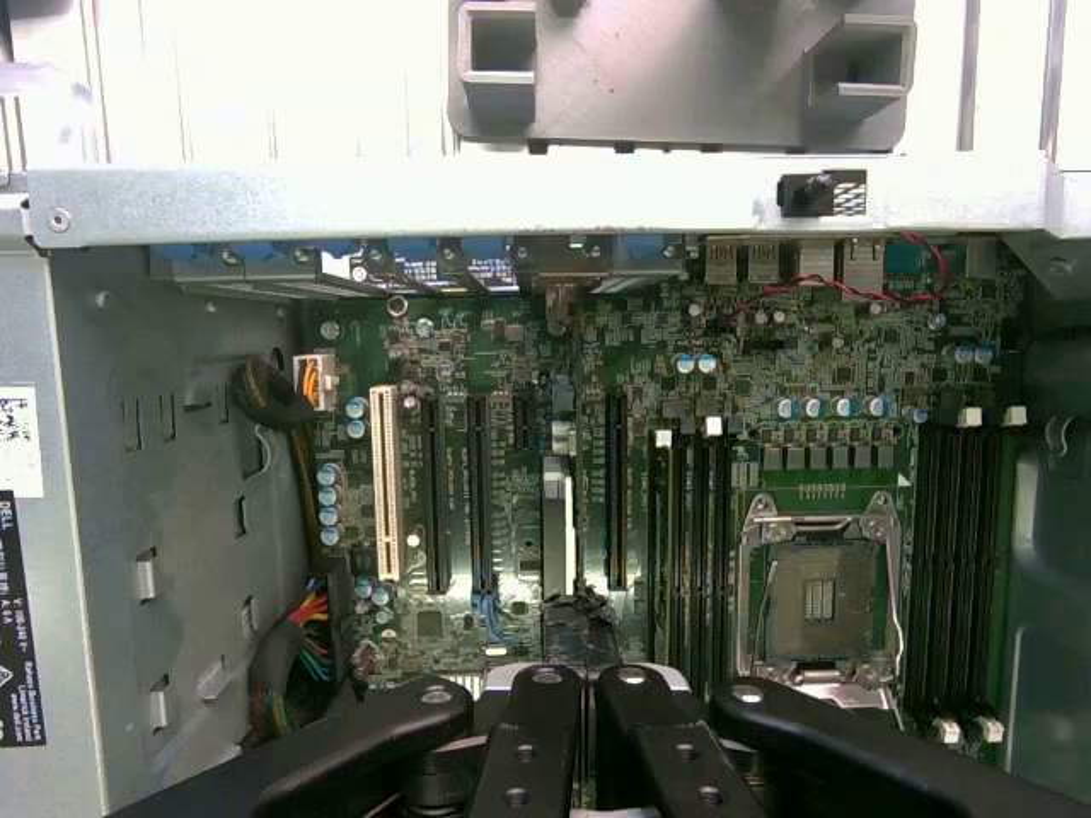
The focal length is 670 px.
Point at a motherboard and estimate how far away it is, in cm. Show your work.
Position in the image: (679, 464)
Opposite edges: (318, 481), (1001, 493)
Apparent span = √((1001 − 318)² + (493 − 481)²) = 683 px
True span ≈ 31.0 cm
Distance from the camera = focal length × true span / apparent span = 670 × 31.0 / 683 = 30.4 cm
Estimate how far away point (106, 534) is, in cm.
17.0
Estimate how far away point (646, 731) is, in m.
0.09
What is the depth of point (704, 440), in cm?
29.9
